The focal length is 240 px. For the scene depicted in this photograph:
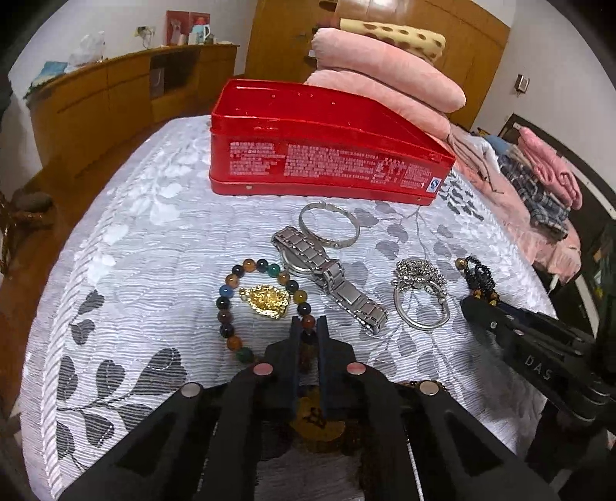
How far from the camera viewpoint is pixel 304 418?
0.088m

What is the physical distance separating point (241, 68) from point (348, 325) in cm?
405.2

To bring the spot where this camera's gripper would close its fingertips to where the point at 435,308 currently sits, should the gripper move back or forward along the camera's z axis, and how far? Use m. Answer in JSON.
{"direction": "forward", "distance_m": 0.025}

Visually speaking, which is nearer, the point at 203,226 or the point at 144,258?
the point at 144,258

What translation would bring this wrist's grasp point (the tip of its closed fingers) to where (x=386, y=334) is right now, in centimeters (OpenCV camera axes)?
(4.8, 0.9, 0.5)

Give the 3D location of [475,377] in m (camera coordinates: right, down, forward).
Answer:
(0.119, 0.082, 0.122)

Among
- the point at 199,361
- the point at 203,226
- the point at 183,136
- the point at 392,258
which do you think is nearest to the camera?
the point at 199,361

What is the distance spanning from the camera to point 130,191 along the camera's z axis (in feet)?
0.535

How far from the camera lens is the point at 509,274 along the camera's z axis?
0.689 feet

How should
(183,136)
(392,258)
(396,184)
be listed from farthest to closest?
1. (183,136)
2. (396,184)
3. (392,258)

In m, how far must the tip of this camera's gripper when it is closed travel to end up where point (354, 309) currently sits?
0.030

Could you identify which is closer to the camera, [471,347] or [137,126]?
[471,347]

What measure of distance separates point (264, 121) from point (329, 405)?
16.6 centimetres

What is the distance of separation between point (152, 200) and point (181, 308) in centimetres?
10.8

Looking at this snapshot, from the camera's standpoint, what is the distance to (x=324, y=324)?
4.45 inches

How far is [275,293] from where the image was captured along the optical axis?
0.434ft

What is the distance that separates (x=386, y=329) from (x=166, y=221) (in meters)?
0.170

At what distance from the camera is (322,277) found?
0.475 feet

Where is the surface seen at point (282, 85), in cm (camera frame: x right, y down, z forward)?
(-4.0, -27.1, 28.8)

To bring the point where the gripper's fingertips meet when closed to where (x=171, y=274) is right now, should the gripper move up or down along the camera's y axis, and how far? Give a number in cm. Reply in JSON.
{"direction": "up", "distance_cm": 2.7}

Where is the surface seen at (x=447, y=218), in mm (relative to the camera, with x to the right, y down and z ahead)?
(168, -53, 246)

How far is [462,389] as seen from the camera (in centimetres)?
11.6

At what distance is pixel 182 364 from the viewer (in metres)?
0.098

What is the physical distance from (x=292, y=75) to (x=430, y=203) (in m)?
3.731

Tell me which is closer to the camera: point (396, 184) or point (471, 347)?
point (471, 347)

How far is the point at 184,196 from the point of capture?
17.3cm

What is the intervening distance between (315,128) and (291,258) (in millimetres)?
97
